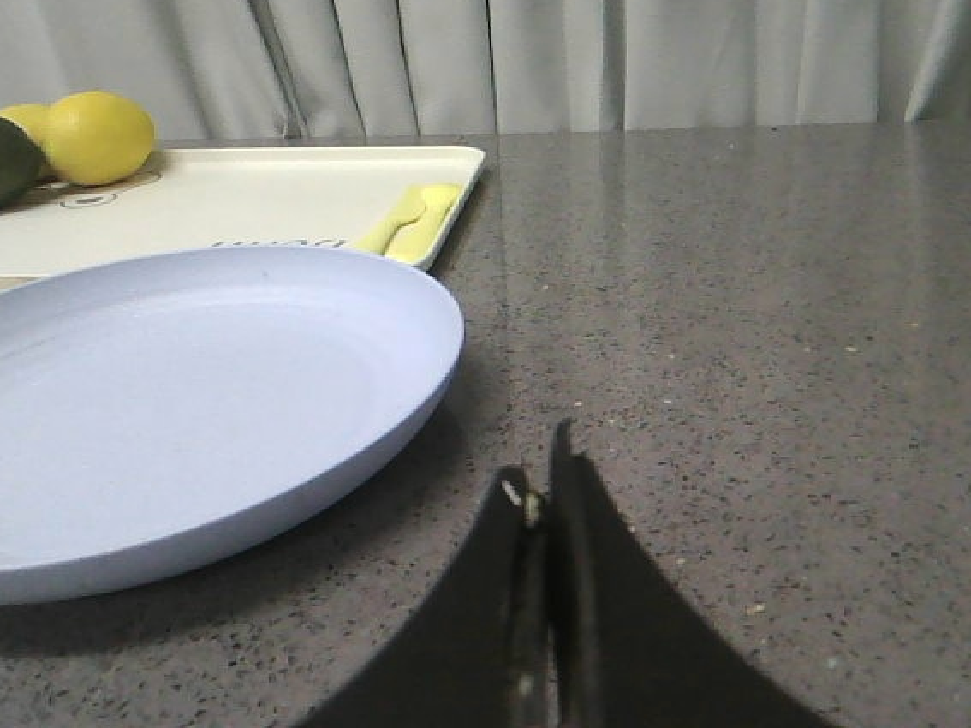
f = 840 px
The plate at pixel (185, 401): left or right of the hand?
Confirmed: left.
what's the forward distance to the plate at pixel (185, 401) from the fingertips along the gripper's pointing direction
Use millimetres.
I'd say 199 mm.
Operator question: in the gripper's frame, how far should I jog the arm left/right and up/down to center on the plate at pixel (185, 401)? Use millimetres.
Move 140 mm to the left and 85 mm down.
